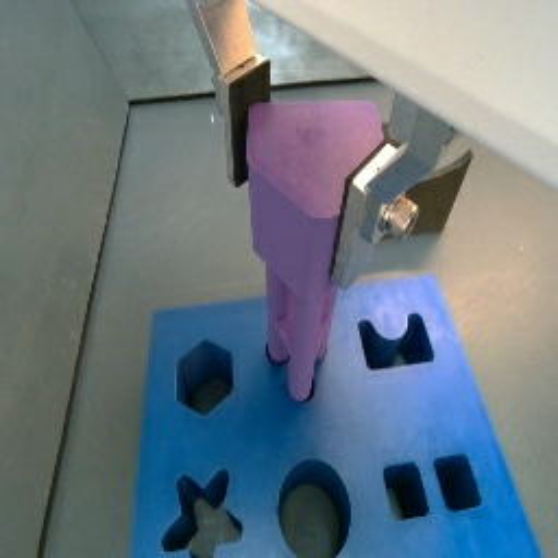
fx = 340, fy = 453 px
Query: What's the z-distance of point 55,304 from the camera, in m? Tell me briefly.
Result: Point 55,304 sits 0.282 meters from the camera.
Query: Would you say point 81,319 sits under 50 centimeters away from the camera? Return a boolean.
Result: True
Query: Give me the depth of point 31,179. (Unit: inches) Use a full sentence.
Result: The estimated depth of point 31,179 from the camera is 10.8 inches.
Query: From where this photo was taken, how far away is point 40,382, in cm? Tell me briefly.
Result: Measured from the camera, point 40,382 is 25.5 centimeters away.
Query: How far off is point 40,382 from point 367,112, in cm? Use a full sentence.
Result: Point 40,382 lies at a distance from point 367,112 of about 26.7 centimeters.
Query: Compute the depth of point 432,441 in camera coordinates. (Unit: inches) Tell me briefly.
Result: Looking through the camera, point 432,441 is about 8.6 inches away.
